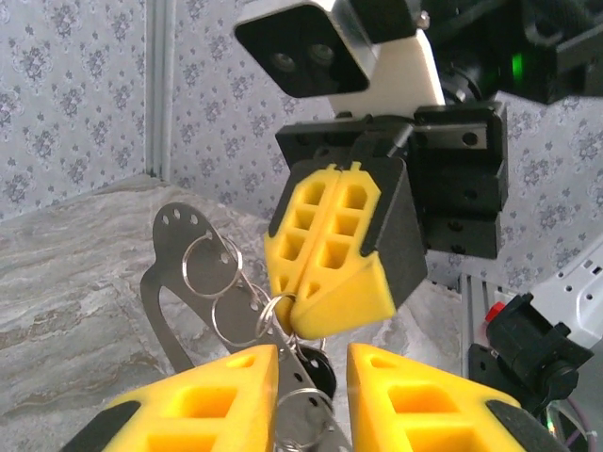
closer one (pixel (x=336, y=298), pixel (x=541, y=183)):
Pixel (x=336, y=298).
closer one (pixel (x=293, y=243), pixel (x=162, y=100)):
Pixel (x=293, y=243).
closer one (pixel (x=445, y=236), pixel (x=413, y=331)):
Pixel (x=445, y=236).
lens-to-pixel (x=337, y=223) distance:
0.140 m.
